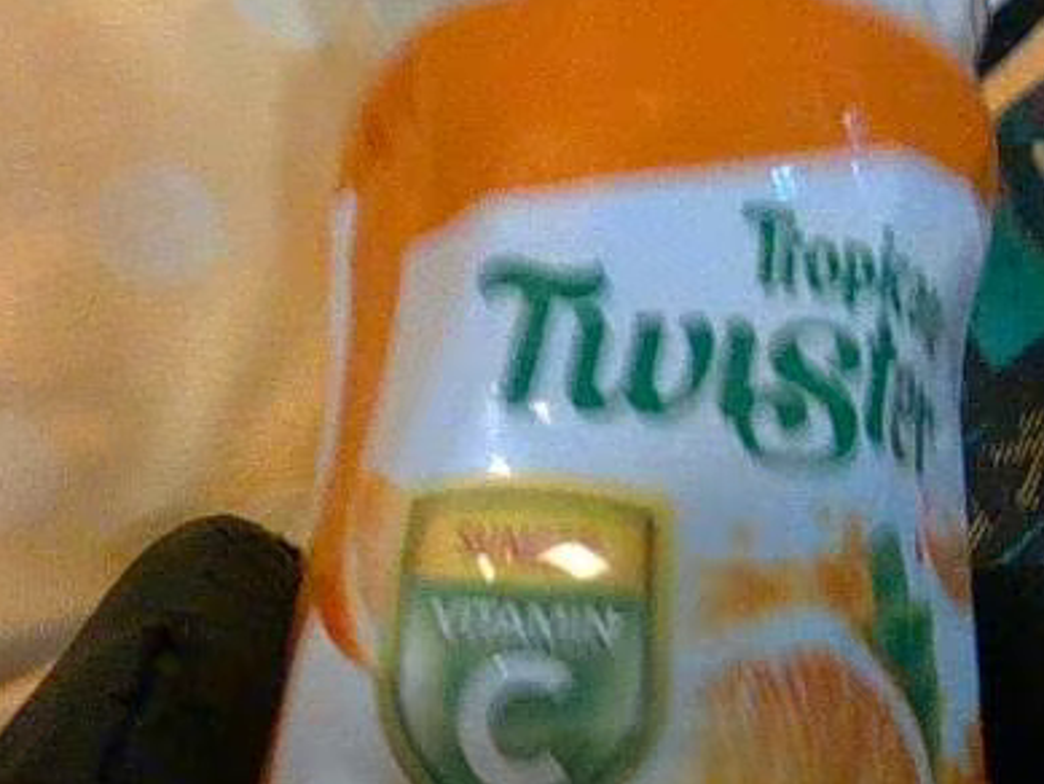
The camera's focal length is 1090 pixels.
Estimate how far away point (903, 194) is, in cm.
7.1
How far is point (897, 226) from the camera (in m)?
0.070
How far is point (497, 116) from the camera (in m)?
0.069
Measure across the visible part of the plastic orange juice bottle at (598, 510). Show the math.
Actual size ≈ 4.3 cm
Edge pixels: (320, 510), (964, 510)
Size in the image = 964 - 320 = 644 px
